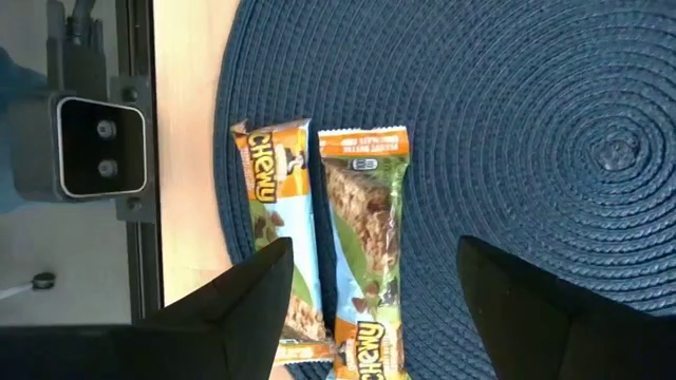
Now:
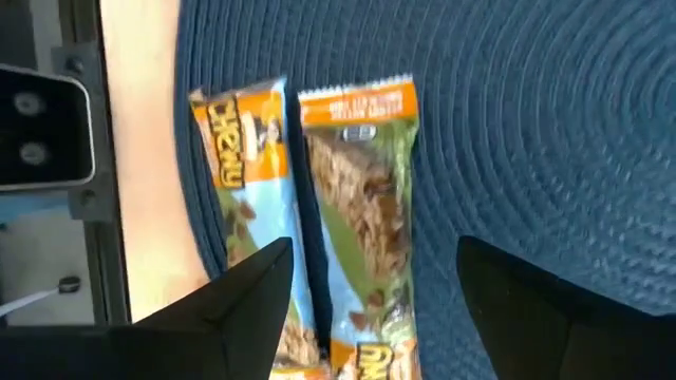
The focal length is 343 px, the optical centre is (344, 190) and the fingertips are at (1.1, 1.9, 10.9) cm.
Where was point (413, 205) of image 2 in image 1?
[402, 220]
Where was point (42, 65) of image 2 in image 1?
[108, 95]
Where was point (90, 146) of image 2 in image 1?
[143, 162]
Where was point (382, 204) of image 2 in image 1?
[381, 218]
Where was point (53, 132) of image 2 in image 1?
[114, 149]
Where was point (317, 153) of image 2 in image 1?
[332, 178]
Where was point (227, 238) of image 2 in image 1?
[255, 239]
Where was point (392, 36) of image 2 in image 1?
[391, 92]
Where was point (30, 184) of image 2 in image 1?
[101, 192]
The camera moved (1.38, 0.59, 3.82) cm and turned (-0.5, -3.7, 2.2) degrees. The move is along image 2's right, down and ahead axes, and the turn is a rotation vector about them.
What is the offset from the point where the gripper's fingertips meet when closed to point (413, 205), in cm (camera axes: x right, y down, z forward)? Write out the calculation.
Same point in image 1: (402, 220)
Lens distortion: small
With the camera's turn undone = (402, 220) rotated by (0.5, 3.7, -2.2) degrees = (426, 215)
Parallax in x = 426 - 413 = 13 px
Pixels from centre = 426 - 344 = 82 px
Depth = (focal length * move right - pixels from centre * move ahead) / parallax = (343 * 1.38 - 82 * 3.82) / 13 = (473.34 - 313.24) / 13 = 160.1 / 13 = 12.3 cm
Right of the camera = (x - centre x) * depth / focal length = (413 - 344) * 12.3 / 343 = 2.5 cm
Down from the camera = (y - centre y) * depth / focal length = (205 - 190) * 12.3 / 343 = 0.5 cm
From the fingertips = (right, down, depth) - fingertips = (2.5, 0.5, 12.3) - (1.1, 1.9, 10.9) = (1.4, -1.4, 1.4) cm
Between the fingers? no
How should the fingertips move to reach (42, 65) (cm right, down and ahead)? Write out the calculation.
Same point in image 1: (108, 95)
Lens distortion: small
With the camera's turn undone = (108, 95) rotated by (0.5, 3.7, -2.2) degrees = (135, 104)
Parallax in x = 135 - 42 = 93 px
Pixels from centre = 135 - 344 = -209 px
Depth = (focal length * move right - pixels from centre * move ahead) / parallax = (343 * 1.38 - (-209) * 3.82) / 93 = (473.34 - (-798.38)) / 93 = 1271.72 / 93 = 13.7 cm
Right of the camera = (x - centre x) * depth / focal length = (42 - 344) * 13.7 / 343 = -12.1 cm
Down from the camera = (y - centre y) * depth / focal length = (65 - 190) * 13.7 / 343 = -5.0 cm
From the fingertips = (right, down, depth) - fingertips = (-12.1, -5.0, 13.7) - (1.1, 1.9, 10.9) = (-13.2, -6.9, 2.8) cm
Between the fingers? no
